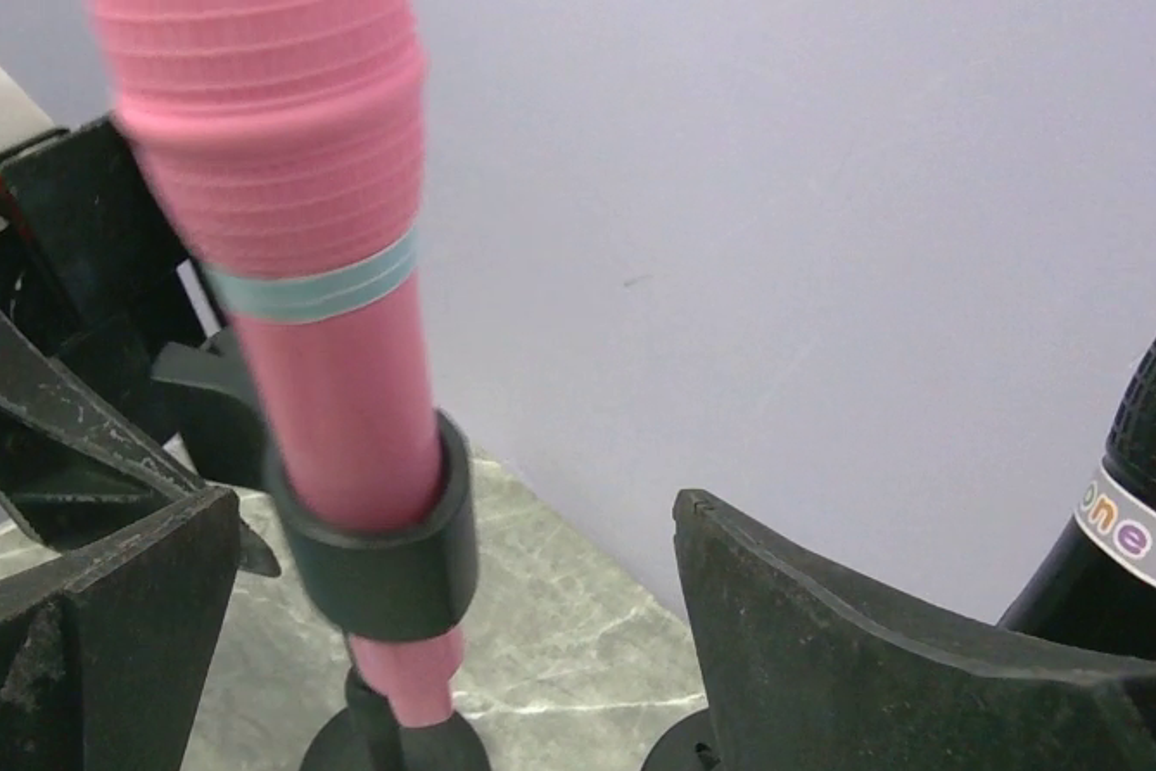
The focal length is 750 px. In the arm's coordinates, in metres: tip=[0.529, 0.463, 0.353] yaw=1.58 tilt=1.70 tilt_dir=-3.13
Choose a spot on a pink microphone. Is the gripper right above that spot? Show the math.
Pink microphone: at (266, 87)
Where the gripper would land: (453, 571)
Error right in the image ≈ -0.024 m
Error up in the image ≈ 0.004 m
Image right, in the arm's axes = (cos(yaw), sin(yaw)) = (cos(1.58), sin(1.58)) = (-0.009, 1.000)
Image up, in the arm's axes = (-sin(yaw), cos(yaw)) = (-1.000, -0.009)
Move = error right × image right + error up × image up = -0.024 × (-0.009, 1.000) + 0.004 × (-1.000, -0.009) = (-0.004, -0.024) m
New position = tip + move = (0.529, 0.463) + (-0.004, -0.024) = (0.525, 0.439) m
Distance to move = √((-0.004)² + (-0.024)²) = 0.024 m
Lined up (within 0.02 m)? 0.024 ≥ 0.02, so no
